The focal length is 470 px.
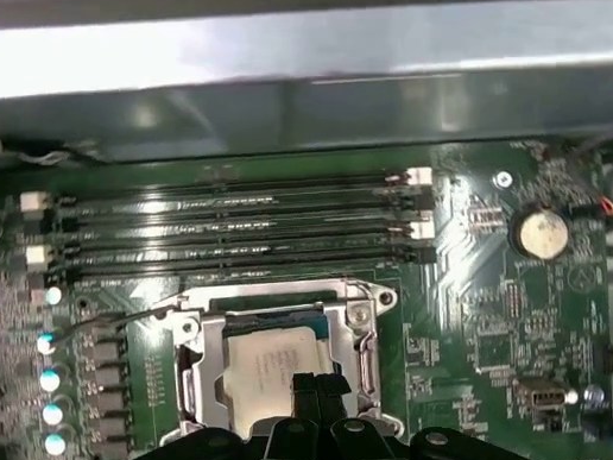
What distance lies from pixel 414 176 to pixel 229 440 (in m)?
0.116

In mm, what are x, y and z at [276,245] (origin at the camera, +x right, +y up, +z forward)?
(-13, -6, 195)

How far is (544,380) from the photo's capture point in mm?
203

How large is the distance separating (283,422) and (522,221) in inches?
5.27

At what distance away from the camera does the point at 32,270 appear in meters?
0.173

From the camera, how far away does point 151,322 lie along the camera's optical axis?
7.65 inches

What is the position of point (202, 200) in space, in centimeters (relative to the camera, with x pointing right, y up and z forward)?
(-4.3, 1.2, 19.2)

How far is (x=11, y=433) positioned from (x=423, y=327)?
0.179 meters

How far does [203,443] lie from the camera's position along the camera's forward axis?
0.343ft

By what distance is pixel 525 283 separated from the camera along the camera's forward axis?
204mm

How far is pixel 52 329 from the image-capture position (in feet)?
0.621

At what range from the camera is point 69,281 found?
18.8 cm

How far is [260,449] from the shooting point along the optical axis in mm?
110

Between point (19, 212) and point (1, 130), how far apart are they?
66 mm

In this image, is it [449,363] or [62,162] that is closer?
[62,162]

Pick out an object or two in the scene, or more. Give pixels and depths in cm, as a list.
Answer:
- green motherboard [480, 316]: 20.3 cm
- small flat silver-grey cpu [266, 366]: 18.9 cm
- thin silvery metal cpu cover [361, 334]: 19.5 cm
